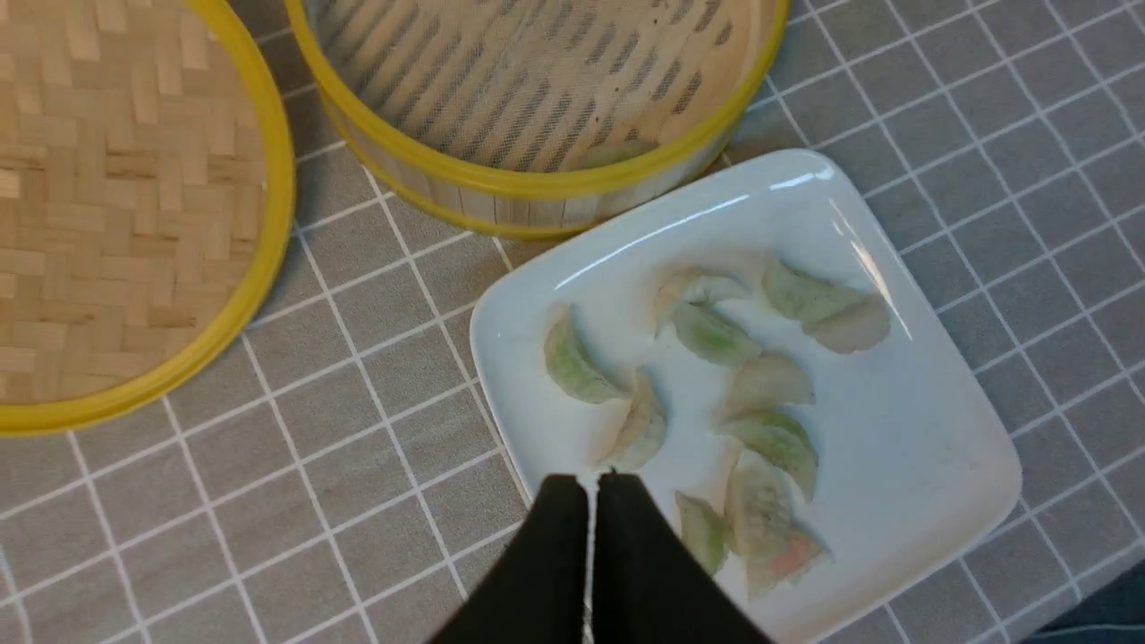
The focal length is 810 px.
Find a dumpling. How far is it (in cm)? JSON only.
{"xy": [574, 372], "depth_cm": 40.7}
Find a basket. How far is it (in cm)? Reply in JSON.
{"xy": [470, 117], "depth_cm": 43.4}
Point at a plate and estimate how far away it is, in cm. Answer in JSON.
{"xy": [920, 470], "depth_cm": 42.6}
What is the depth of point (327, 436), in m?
0.416
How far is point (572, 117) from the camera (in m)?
0.438
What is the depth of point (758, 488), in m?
0.405
